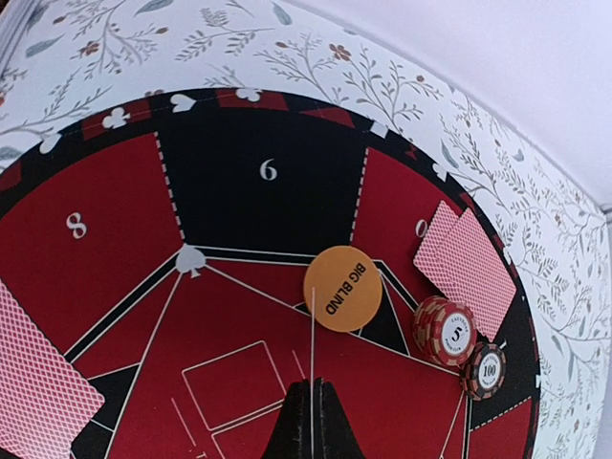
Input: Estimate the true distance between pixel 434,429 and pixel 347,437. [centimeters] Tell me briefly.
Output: Estimated: 16.7 cm.
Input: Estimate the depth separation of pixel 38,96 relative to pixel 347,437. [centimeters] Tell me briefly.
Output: 8.1 cm.
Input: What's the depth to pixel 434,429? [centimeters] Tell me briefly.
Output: 18.1 cm, roughly.
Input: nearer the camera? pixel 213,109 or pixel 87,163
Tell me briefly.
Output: Pixel 87,163, I think.
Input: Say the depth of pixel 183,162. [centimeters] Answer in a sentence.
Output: I'd estimate 16.7 cm.
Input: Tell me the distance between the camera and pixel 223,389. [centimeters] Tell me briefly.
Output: 14.6 cm, roughly.
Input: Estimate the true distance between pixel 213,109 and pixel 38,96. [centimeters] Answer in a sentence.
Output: I'd say 11.8 cm.
